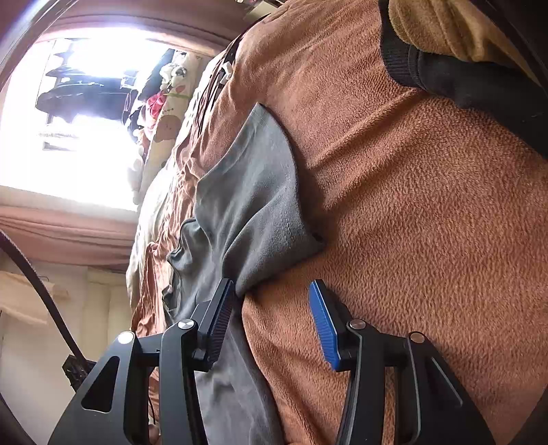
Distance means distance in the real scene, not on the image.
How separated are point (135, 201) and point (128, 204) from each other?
137 millimetres

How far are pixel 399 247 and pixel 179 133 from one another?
1403 mm

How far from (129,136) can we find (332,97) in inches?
87.00

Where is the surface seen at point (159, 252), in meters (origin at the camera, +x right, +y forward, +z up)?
(-0.474, 0.818, -0.095)

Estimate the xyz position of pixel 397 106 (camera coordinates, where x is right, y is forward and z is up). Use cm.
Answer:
(8.0, 10.1, 7.8)

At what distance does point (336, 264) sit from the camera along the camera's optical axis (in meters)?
0.135

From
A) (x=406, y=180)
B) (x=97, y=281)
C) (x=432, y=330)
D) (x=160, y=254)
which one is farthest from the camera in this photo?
(x=97, y=281)

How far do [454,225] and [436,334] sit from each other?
0.054m

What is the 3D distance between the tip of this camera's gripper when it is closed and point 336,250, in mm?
48

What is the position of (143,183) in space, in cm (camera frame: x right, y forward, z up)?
(-97.3, 140.2, 35.5)

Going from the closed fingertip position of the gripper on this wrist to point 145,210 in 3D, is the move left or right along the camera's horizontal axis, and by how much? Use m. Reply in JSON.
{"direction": "left", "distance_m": 0.731}

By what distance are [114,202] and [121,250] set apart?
0.420 m

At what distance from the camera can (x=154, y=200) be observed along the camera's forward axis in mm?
1029

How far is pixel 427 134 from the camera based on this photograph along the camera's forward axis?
0.089m

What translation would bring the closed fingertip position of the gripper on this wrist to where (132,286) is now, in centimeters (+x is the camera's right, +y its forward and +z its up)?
(-89.7, 100.9, -32.9)

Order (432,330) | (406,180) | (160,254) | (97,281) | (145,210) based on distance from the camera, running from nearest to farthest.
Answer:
(432,330), (406,180), (160,254), (145,210), (97,281)

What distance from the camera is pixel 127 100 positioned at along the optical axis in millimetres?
1228

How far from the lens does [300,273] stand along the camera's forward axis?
0.160 meters

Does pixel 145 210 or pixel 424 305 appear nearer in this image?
pixel 424 305

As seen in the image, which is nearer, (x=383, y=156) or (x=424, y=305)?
(x=424, y=305)

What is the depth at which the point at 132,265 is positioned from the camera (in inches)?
47.42

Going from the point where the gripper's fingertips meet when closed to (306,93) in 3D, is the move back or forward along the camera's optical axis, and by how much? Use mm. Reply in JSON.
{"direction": "forward", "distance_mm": 57}

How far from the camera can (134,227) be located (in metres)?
1.535

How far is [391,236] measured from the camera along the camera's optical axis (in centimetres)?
10.6

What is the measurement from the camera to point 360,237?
0.123 meters

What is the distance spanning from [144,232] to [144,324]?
53.3 centimetres

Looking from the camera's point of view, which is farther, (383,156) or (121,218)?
(121,218)
